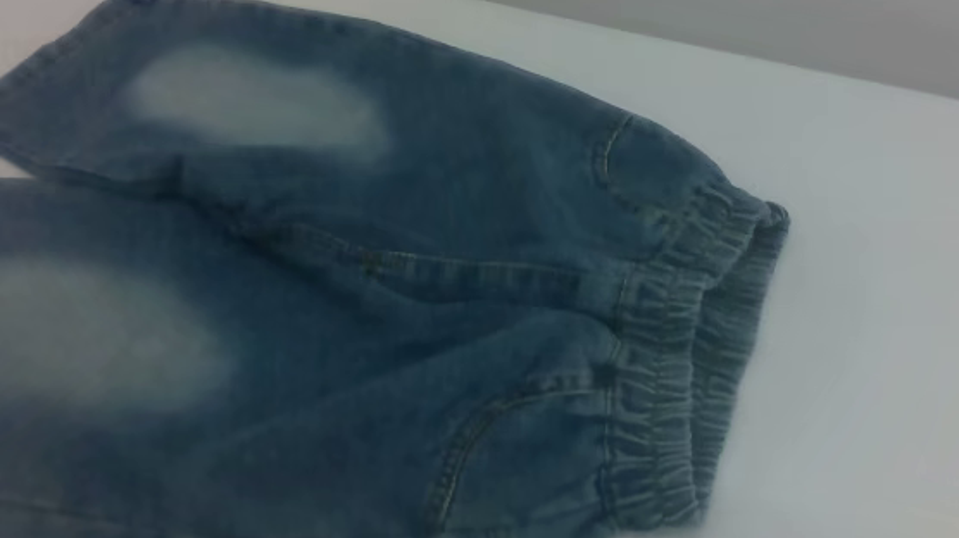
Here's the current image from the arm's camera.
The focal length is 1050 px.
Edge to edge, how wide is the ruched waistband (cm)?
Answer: 6.4 cm.
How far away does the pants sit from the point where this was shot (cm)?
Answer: 53.9 cm.
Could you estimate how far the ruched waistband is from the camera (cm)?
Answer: 51.0 cm.
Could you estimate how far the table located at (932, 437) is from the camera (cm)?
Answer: 52.4 cm.
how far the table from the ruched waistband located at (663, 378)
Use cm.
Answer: 13.8 cm.
